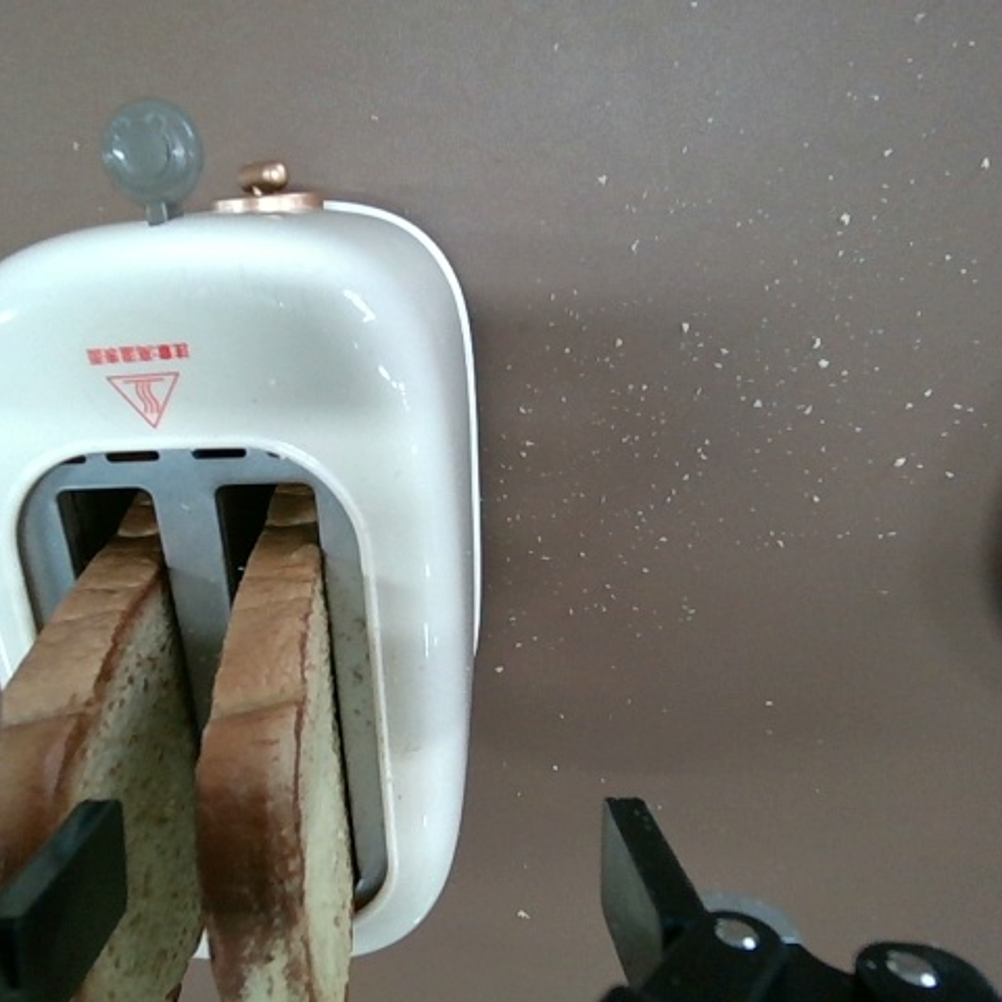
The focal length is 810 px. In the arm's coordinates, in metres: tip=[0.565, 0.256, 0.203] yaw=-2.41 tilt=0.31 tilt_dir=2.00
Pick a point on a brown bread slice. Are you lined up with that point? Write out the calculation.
Brown bread slice: at (99, 729)
Where the gripper would land: (396, 678)
Error right in the image ≈ -0.059 m
Error up in the image ≈ 0.012 m, after correcting for the viewing angle (in raw pixels, the point is below the landing spot)
Image right, in the arm's axes = (cos(yaw), sin(yaw)) = (cos(-2.41), sin(-2.41)) = (-0.744, -0.668)
Image up, in the arm's axes = (-sin(yaw), cos(yaw)) = (0.668, -0.744)
Move = error right × image right + error up × image up = -0.059 × (-0.744, -0.668) + 0.012 × (0.668, -0.744) = (0.052, 0.030) m
Target = tip + move = (0.565, 0.256) + (0.052, 0.030) = (0.617, 0.286) m
Distance to move = √(0.052² + 0.030²) = 0.060 m
Lined up (within 0.02 m)? 0.060 ≥ 0.02, so no
